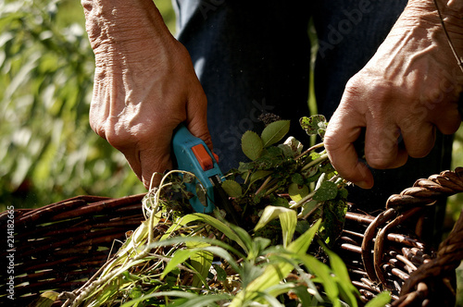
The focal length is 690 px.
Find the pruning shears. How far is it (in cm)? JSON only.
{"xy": [203, 174], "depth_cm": 56.3}
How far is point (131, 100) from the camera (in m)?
0.613
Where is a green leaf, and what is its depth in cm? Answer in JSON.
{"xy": [211, 223], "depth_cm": 51.0}
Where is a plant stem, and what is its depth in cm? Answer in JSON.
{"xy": [316, 161], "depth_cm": 59.2}
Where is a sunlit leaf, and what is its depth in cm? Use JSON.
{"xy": [252, 145], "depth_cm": 59.6}
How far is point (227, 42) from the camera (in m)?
0.786
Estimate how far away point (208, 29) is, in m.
0.788
